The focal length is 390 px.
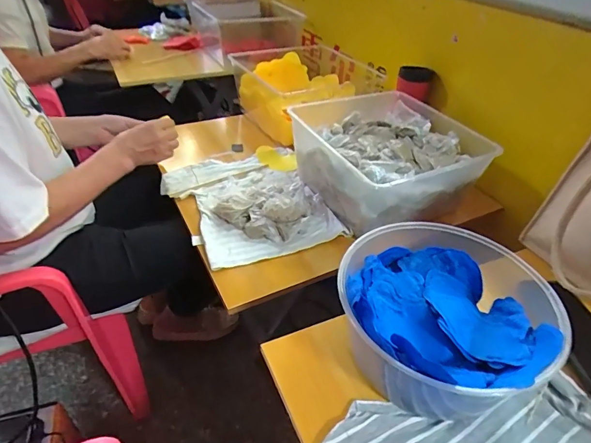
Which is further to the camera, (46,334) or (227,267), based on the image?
(46,334)

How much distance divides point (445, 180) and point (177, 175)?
523 mm

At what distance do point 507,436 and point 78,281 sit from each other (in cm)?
70.3

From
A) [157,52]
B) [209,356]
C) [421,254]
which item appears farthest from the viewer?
[157,52]

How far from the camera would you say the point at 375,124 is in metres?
0.864

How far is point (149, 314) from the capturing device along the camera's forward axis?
106.6 cm

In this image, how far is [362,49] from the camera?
118.1 cm

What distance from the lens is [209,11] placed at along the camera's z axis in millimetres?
1499

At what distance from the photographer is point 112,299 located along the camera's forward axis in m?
0.724

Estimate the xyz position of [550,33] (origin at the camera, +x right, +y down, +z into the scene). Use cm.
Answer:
(57.1, -42.2, 86.3)

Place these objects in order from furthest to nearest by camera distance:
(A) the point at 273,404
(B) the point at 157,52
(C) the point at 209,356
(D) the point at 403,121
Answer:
(B) the point at 157,52 → (C) the point at 209,356 → (A) the point at 273,404 → (D) the point at 403,121

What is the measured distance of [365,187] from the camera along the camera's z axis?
1.987 ft

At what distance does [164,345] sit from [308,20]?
1.055 meters

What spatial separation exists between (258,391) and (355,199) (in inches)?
22.16

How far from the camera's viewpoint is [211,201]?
0.740 metres

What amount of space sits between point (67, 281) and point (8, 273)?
0.082 metres

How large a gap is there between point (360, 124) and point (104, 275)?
1.961ft

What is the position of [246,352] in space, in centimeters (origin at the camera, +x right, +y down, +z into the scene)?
(-12.8, 34.2, 100.3)

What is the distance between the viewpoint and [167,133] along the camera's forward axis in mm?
734

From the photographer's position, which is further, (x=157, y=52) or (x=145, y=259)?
(x=157, y=52)

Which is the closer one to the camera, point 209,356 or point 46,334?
point 46,334

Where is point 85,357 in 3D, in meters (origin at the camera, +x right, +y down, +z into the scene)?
(-0.573, 0.372, 1.054)

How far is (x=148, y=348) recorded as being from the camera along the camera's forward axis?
1062 millimetres
